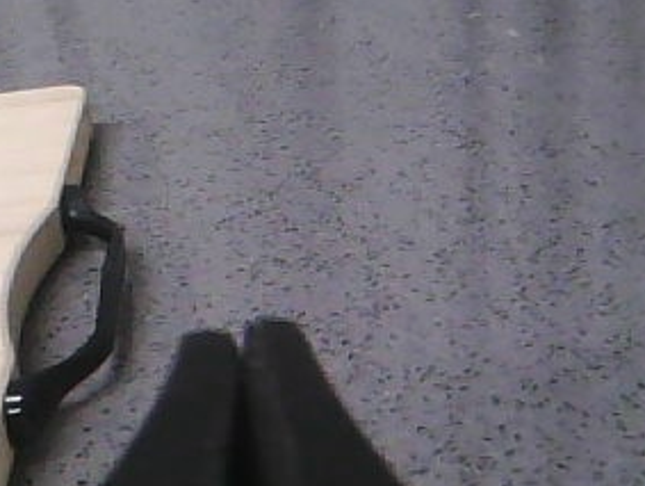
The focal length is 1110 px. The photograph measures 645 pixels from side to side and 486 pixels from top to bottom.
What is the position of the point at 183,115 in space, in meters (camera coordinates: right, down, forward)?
(-0.055, -0.050, 0.436)

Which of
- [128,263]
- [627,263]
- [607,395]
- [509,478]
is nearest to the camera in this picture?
[509,478]

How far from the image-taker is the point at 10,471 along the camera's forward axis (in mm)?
259

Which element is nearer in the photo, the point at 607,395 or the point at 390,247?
the point at 607,395

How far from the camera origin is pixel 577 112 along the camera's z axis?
404 millimetres

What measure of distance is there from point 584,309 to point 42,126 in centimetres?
19.8

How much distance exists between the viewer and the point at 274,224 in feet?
1.151

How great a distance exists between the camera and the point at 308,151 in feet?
1.297

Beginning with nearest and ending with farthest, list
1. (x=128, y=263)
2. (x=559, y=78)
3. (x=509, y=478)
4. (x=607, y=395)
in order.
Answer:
(x=509, y=478) < (x=607, y=395) < (x=128, y=263) < (x=559, y=78)

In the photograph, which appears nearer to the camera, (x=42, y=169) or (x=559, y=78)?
(x=42, y=169)

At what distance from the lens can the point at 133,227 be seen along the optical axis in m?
0.357

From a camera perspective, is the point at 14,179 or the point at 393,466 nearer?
the point at 393,466

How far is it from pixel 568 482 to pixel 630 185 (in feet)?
0.443

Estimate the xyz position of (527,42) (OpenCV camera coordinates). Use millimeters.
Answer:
(87, -85, 472)

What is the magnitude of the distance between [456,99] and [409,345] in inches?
6.27

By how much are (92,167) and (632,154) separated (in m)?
0.187

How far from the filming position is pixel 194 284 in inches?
12.72

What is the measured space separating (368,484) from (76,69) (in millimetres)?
433

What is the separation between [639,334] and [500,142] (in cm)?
11.6

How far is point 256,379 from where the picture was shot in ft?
0.334

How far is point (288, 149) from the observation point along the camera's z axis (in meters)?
0.399

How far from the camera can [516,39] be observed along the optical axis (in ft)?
1.560

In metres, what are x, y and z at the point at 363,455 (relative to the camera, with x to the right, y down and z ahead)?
(0.003, 0.016, 0.090)
